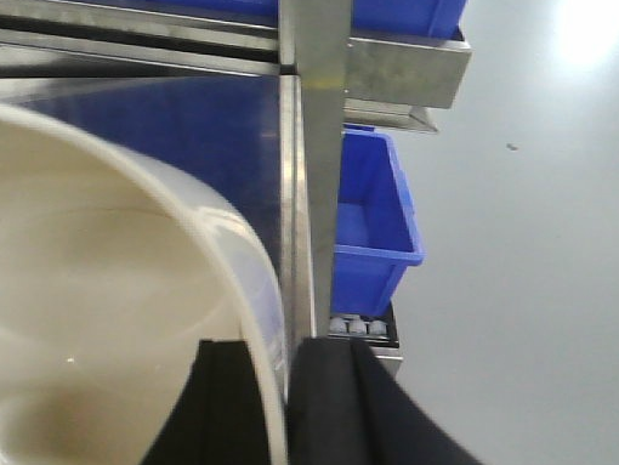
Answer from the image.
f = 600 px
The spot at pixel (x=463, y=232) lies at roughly 168.5 centimeters from the camera.
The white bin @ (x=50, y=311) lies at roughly 16.8 centimeters from the camera.
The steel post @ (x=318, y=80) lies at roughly 56.0 centimeters from the camera.
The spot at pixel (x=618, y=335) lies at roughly 144.4 centimeters from the camera.
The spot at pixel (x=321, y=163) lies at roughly 63.1 centimeters from the camera.
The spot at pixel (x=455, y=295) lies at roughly 150.9 centimeters from the camera.
